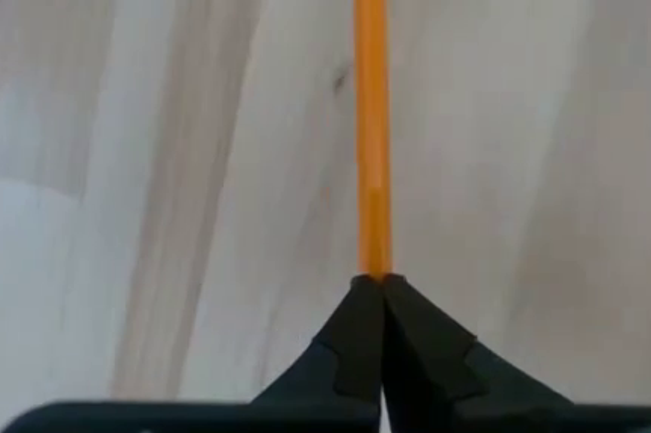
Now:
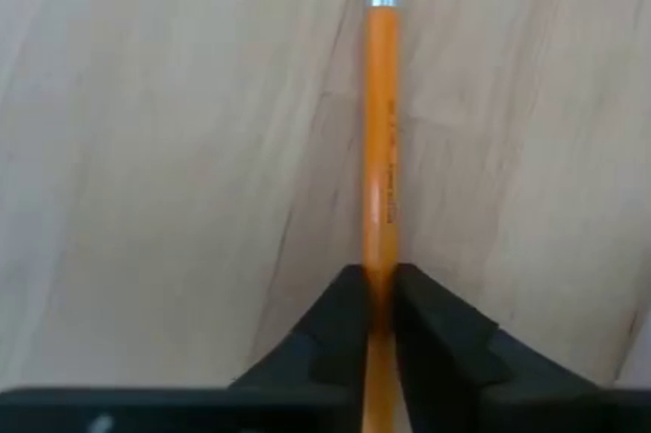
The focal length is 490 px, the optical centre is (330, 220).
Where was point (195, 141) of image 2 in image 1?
out of view
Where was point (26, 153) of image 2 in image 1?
out of view
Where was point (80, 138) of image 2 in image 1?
out of view
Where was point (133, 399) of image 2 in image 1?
on the gripper
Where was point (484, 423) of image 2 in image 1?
on the gripper
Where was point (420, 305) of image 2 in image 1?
on the gripper
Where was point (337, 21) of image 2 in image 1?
out of view
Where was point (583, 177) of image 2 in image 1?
out of view
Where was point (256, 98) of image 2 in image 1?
out of view
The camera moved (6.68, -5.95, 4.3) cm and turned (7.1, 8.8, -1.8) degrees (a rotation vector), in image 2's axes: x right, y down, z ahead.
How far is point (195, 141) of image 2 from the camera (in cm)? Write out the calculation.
Same point in image 1: out of view, so can't triangulate
Depth by eye ≈ 10.8 cm
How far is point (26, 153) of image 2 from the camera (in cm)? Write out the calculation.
Same point in image 1: out of view, so can't triangulate
Depth by eye ≈ 10.7 cm
